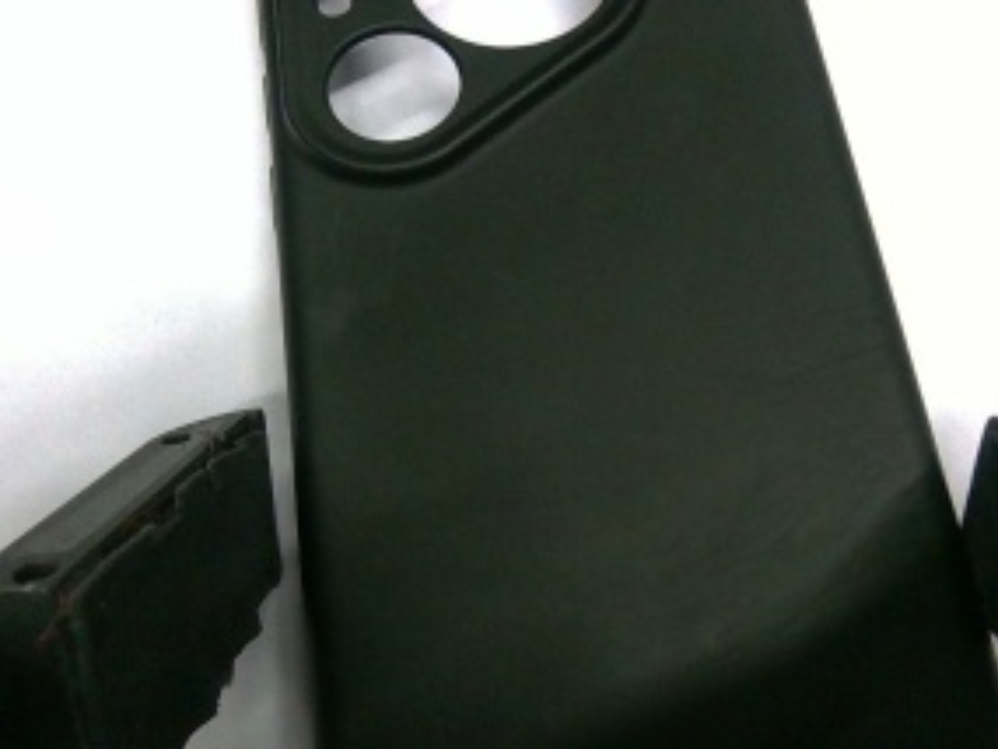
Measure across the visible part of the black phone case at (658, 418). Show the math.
Real size ≈ 7.4 cm
Endpoints: (294, 446), (919, 399)
Size in pixels = √((919 - 294)² + (446 - 399)²) = 627 px
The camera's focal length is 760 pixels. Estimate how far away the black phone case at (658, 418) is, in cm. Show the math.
Distance = focal length · real size / size in pixels = 760 · 7.4 / 627 = 9.0 cm
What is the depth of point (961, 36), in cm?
11.6
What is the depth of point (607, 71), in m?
0.102
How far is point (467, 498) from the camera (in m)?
0.088
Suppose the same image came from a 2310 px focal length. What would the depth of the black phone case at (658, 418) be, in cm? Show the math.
Distance = focal length · real size / size in pixels = 2310 · 7.4 / 627 = 27.3 cm
